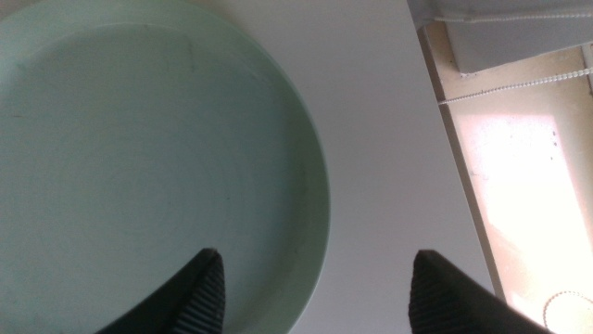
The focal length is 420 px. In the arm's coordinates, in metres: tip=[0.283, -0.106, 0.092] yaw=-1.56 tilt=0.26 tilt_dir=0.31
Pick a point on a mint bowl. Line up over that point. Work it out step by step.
Mint bowl: pixel (139, 159)
Where the gripper would land: (324, 218)
Gap right in the picture ≈ -0.086 m
Gap up in the picture ≈ 0.026 m
Picture right, in the arm's axes = (cos(yaw), sin(yaw)) = (cos(-1.56), sin(-1.56)) = (0.011, -1.000)
Picture up, in the arm's axes = (-sin(yaw), cos(yaw)) = (1.000, 0.011)
Move = gap right × picture right + gap up × picture up = -0.086 × (0.011, -1.000) + 0.026 × (1.000, 0.011) = (0.025, 0.086) m
New position = tip + move = (0.283, -0.106) + (0.025, 0.086) = (0.308, -0.020) m
Distance to move = √(0.025² + 0.086²) = 0.090 m
Lined up already (within 0.02 m)? 0.090 ≥ 0.02, so no
